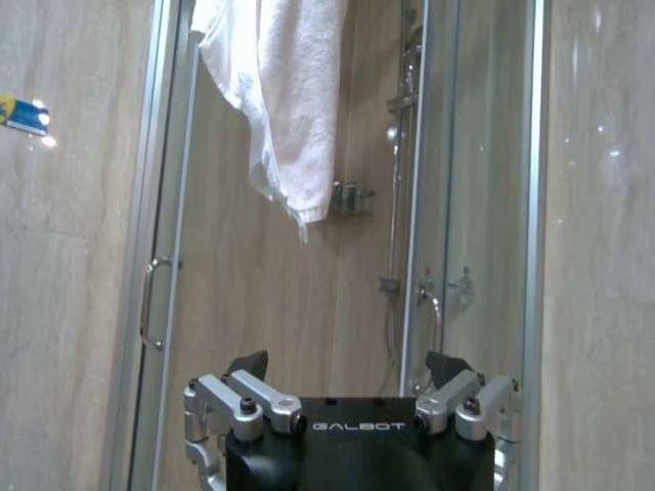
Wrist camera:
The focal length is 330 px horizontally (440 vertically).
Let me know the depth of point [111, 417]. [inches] 38.9 in
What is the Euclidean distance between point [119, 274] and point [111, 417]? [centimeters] 32.2 cm
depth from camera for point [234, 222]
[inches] 49.2 in
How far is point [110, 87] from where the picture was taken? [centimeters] 102.6 cm
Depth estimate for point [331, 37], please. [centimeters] 52.3 cm
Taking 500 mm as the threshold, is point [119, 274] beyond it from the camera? yes
